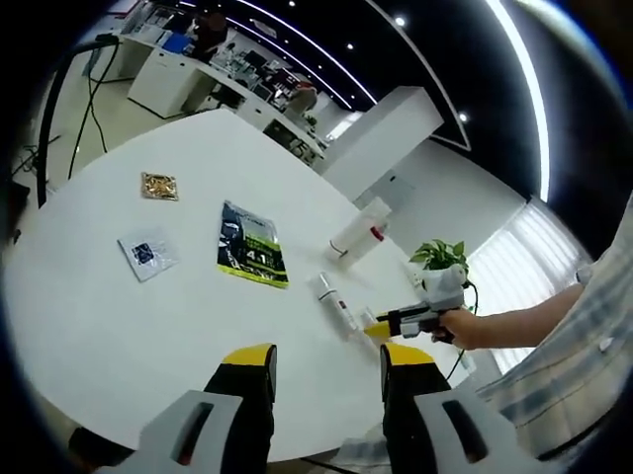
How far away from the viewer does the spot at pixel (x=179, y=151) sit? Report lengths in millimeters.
Approximately 310 mm.
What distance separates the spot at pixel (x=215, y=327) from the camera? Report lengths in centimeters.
Approximately 18.4 cm.
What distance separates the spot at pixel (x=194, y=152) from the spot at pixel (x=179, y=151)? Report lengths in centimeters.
Approximately 4.2 cm.
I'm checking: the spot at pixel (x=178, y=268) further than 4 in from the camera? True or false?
True.
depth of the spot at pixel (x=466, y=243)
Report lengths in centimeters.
Approximately 221.2 cm.
